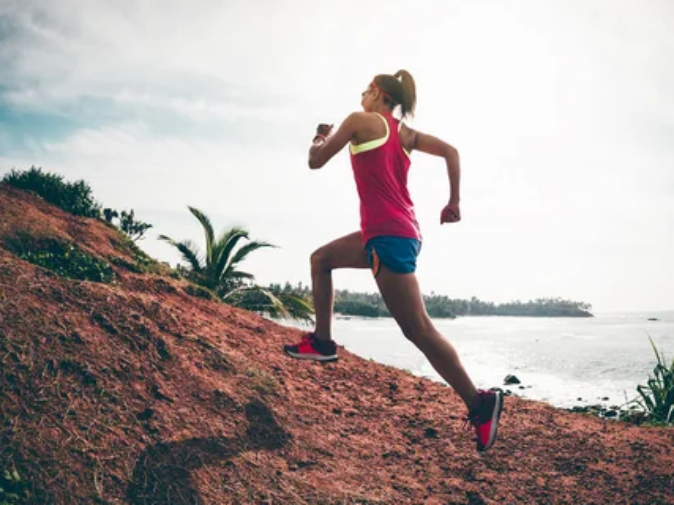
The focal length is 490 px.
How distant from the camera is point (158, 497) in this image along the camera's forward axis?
2.73 meters

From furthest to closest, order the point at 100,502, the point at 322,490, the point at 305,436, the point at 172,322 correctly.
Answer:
1. the point at 172,322
2. the point at 305,436
3. the point at 322,490
4. the point at 100,502

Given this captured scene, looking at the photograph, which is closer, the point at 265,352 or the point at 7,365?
the point at 7,365

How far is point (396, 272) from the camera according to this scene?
3.15m

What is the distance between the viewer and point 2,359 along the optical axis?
3177 millimetres

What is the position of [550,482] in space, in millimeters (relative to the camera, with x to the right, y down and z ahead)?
(1484, 1595, 3316)

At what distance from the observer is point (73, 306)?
12.9 feet

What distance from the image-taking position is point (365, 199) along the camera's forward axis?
3266 mm

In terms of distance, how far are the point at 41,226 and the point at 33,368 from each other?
3171mm

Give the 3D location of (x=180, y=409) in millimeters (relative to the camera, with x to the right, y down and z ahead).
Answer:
(-1035, 1054, 3478)

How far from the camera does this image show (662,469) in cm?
322

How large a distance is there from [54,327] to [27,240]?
2.14m

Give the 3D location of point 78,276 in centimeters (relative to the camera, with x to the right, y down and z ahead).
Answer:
(-242, 23, 497)

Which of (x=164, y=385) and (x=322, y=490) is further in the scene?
(x=164, y=385)

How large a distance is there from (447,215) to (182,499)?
2.33 metres

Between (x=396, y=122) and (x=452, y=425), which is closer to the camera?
(x=396, y=122)

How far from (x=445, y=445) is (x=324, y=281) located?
5.29 feet

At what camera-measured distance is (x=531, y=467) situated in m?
3.51

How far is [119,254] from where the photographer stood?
24.3ft

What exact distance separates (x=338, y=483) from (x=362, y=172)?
78.8 inches

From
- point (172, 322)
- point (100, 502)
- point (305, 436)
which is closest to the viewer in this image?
point (100, 502)

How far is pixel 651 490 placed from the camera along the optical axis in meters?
3.02

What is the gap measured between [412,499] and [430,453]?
0.65m
